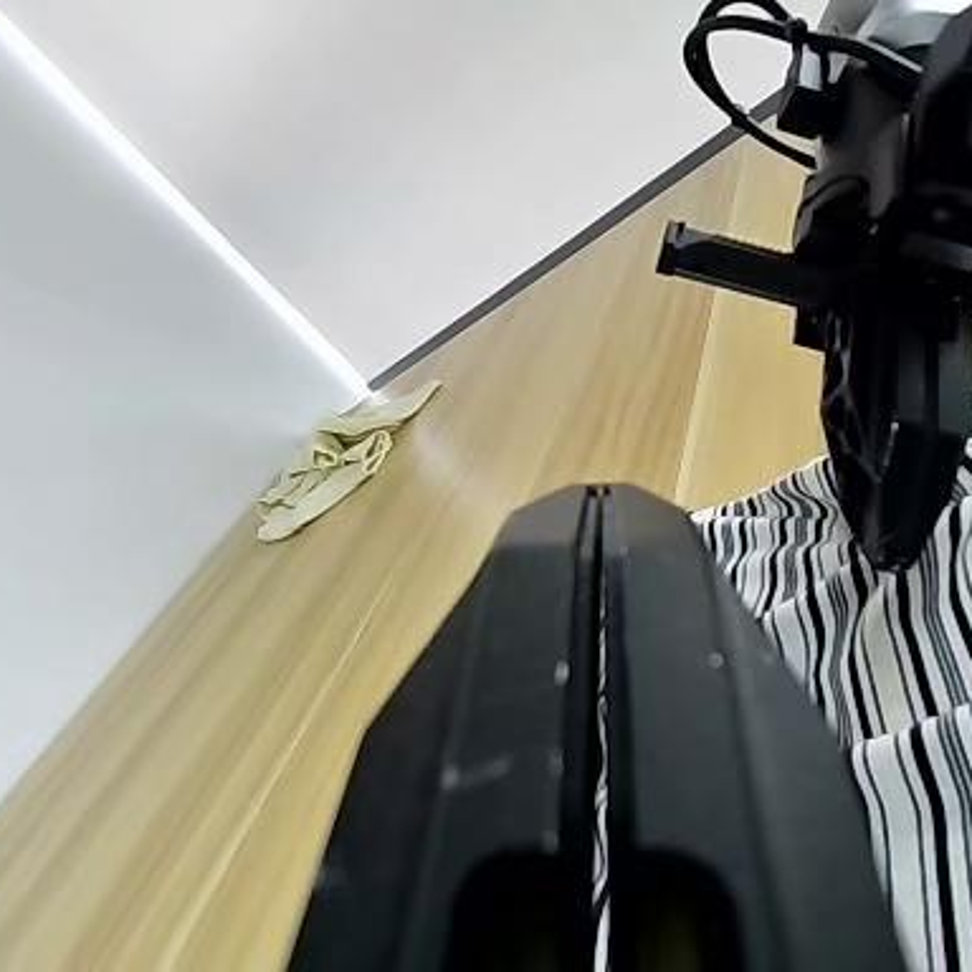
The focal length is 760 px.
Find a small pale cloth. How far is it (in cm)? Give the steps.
Pixel: (348, 451)
Edge pixels: (259, 537), (400, 396)
Size in pixels = √((400 − 259)² + (537 − 396)²) = 199 px
Physical size ≈ 21.6 cm
Distance from the camera = focal length × physical size / size in pixels = 760 × 21.6 / 199 = 82.5 cm
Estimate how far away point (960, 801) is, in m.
0.194
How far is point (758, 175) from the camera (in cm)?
69.5
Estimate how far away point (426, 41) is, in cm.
85.2
